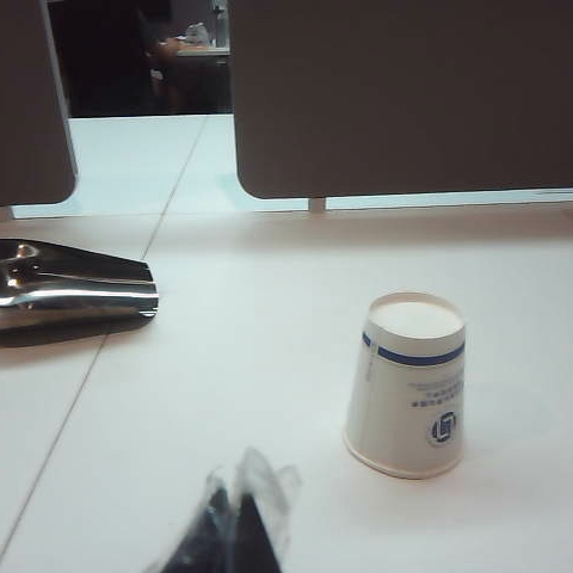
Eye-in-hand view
What's the distance from my viewpoint to the metal scoop? Reply in plain English. -> 18.2 inches from the camera.
how far left or right do the fingers have to go to be in line with the metal scoop
Reply in plain English. -> Roughly 9.2 inches left for the metal scoop.
